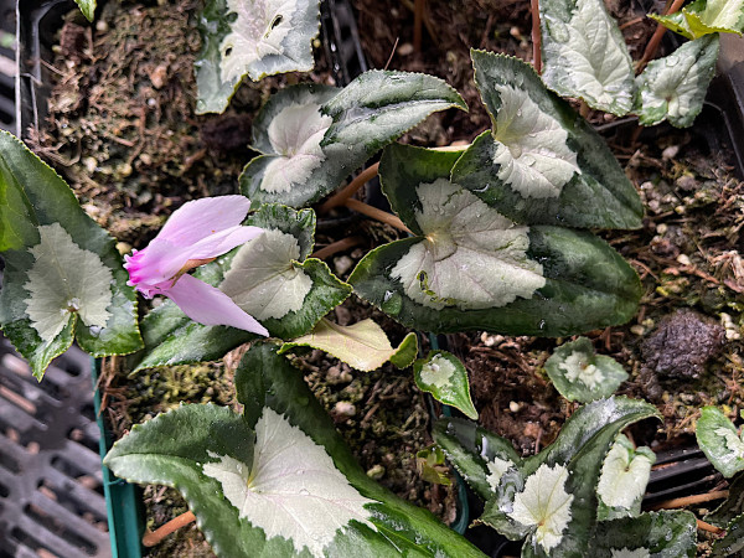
Before I do anything, I need to know how wide the pink cyclamen flower at (192, 252) is. In m, please.
=> 0.025
To grasp the dark soil clump at (682, 345), what opening width is needed? In m, please.
=> 0.023
Longest side of the pink petal at (211, 305) — how long? In m, please.
=> 0.024
How wide does the pink petal at (211, 305) measure? In m, please.
=> 0.008
From this vantage point, how far off is the dark soil clump at (682, 345)? In m, please.
=> 0.260
Check the length of the glossy green leaf at (485, 262). In m, please.
=> 0.065
